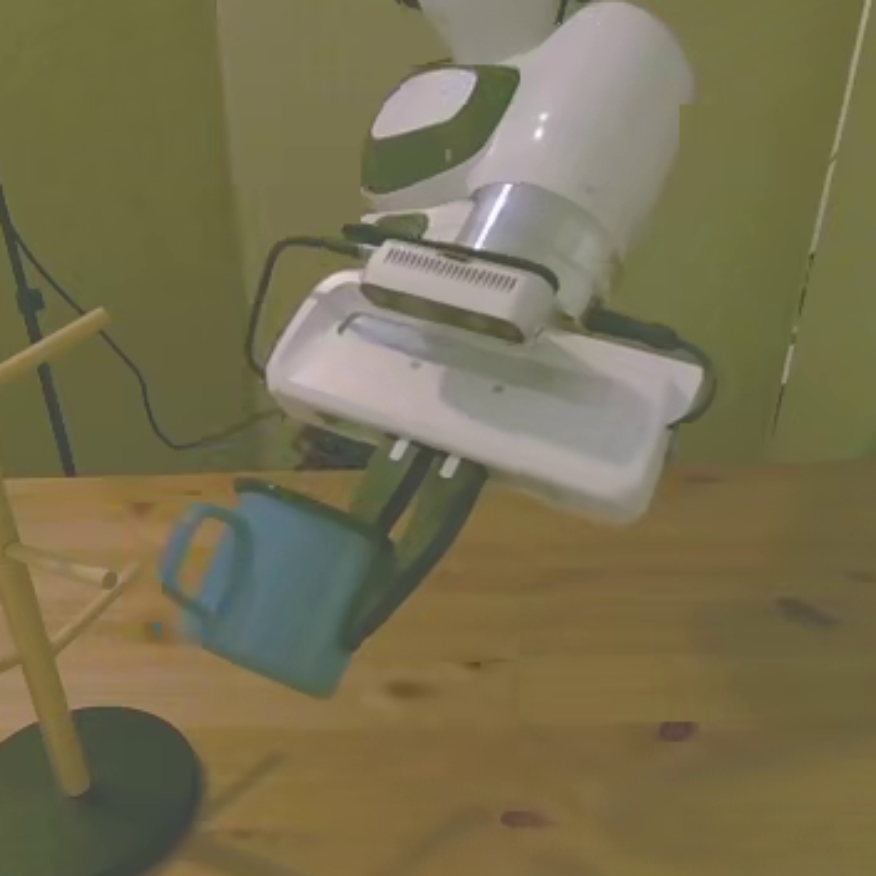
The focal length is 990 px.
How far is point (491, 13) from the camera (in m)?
0.655
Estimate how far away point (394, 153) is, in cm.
52.5
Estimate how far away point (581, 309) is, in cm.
46.3
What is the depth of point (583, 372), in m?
0.450
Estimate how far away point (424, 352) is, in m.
0.481
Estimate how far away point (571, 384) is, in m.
0.450
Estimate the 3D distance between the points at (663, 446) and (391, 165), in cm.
21.7
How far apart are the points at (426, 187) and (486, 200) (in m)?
0.063
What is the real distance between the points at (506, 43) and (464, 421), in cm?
35.2
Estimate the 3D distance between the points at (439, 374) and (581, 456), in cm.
8.2
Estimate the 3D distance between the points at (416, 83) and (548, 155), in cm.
11.6
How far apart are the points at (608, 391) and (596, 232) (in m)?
0.080
